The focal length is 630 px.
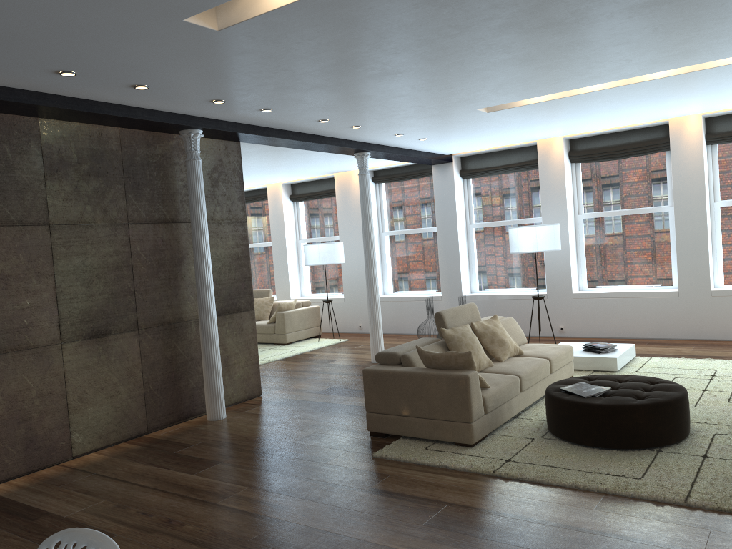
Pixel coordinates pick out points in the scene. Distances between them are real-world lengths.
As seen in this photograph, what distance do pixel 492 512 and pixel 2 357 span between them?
12.8 ft

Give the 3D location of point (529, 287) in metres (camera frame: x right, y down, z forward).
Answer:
(2.64, 0.20, 10.26)

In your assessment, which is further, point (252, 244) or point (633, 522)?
point (252, 244)

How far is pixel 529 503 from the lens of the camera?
382 centimetres

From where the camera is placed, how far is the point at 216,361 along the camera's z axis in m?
6.36

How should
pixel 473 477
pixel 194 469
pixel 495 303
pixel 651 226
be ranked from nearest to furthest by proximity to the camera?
pixel 473 477 → pixel 194 469 → pixel 651 226 → pixel 495 303

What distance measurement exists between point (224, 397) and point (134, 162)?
8.11 feet

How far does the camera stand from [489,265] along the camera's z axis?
10628 mm

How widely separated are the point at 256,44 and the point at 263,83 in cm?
99

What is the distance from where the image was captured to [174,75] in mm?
4708

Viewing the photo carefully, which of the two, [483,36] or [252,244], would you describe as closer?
[483,36]

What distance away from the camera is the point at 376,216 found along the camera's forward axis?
11.8 m

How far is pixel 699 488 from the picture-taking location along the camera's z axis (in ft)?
12.5

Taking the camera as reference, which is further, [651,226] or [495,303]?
[495,303]

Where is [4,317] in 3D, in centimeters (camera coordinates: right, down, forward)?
(-285, 34, 501)

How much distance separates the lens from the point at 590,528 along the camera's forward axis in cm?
344

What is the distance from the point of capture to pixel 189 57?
4.32 metres

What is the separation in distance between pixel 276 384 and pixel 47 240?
342 cm

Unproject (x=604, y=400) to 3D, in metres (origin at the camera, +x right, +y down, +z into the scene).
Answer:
(1.75, 0.93, 4.66)

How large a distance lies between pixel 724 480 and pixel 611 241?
6.03m

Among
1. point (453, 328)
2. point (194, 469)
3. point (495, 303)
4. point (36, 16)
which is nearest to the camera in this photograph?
point (36, 16)

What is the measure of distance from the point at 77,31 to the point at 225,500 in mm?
3067

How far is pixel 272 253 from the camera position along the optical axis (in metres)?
13.0
